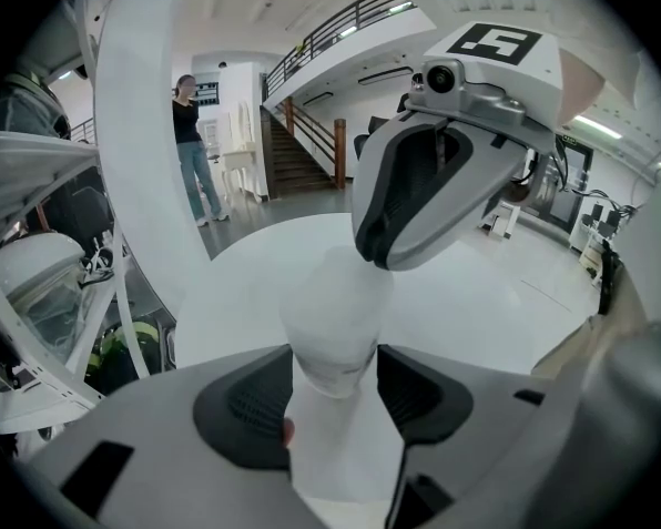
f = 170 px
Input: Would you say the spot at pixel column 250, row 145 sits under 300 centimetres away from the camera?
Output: yes
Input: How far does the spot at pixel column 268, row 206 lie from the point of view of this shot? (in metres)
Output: 2.215 metres
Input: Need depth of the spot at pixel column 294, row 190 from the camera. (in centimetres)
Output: 265.5 centimetres
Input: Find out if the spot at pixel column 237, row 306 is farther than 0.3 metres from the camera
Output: no
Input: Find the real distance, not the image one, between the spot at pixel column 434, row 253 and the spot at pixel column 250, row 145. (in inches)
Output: 107.1 inches
